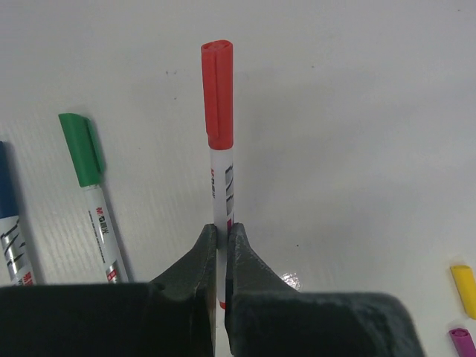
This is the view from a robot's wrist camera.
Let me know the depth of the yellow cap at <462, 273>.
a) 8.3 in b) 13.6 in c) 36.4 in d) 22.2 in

a

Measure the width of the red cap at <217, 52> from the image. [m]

0.011 m

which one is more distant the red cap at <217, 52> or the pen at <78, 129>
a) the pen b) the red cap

a

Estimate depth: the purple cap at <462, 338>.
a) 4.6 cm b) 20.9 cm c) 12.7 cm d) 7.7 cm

b

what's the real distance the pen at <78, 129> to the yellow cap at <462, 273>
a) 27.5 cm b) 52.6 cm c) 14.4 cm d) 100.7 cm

a

